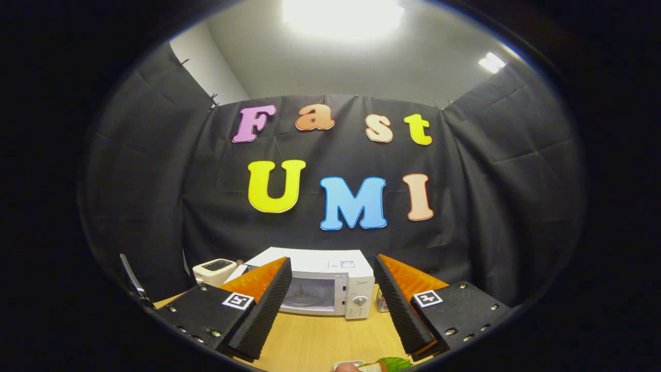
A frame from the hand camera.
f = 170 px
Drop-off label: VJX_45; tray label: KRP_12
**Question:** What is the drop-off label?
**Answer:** The drop-off label is VJX_45.

**Question:** Which object has the greater depth, point column 232, row 160 or the microwave located at column 330, row 282?
**Answer:** point column 232, row 160

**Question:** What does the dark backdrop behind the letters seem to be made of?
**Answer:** It seems to be made of fabric.

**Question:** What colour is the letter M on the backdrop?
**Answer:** Blue.

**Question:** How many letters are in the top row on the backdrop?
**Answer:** Four letters.

**Question:** How far from point column 453, row 172 is the microwave located at column 330, row 282? Use inches. Just the number.
**Answer:** 38

